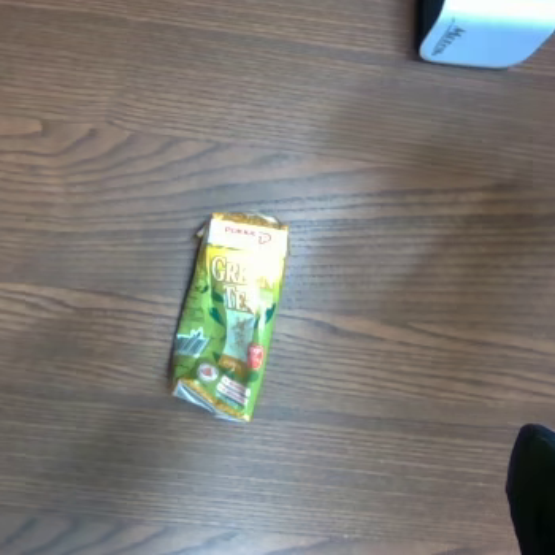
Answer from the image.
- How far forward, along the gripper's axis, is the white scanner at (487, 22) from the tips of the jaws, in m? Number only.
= 0.336
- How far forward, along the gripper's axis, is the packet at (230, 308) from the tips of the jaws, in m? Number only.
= 0.224
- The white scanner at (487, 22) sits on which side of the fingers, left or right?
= right
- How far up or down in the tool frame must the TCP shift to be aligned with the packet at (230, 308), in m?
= 0.099 down
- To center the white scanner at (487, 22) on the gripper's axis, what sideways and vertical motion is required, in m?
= 0.184 to the right / 0.071 up
